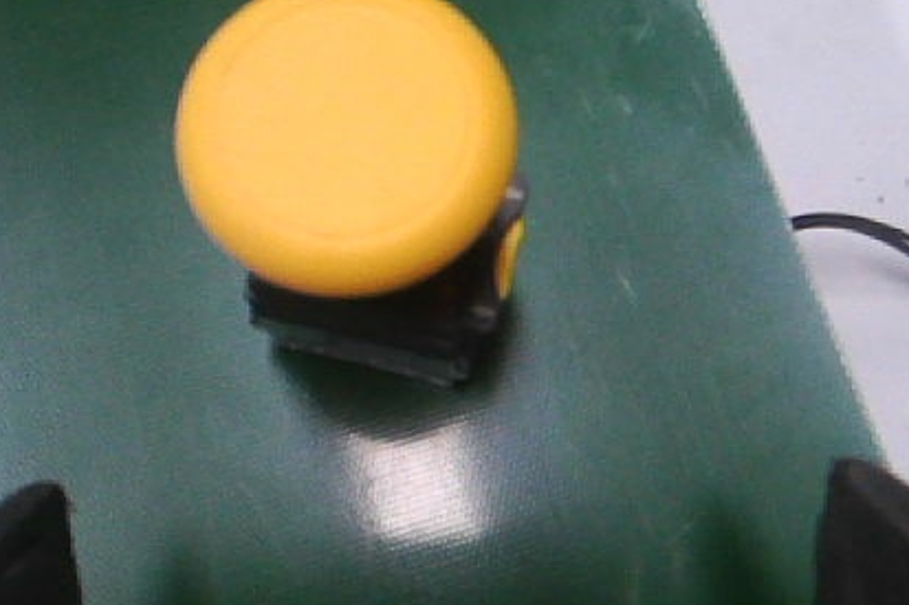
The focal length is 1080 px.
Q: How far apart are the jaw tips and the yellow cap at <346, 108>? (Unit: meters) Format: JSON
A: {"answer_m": 0.050}
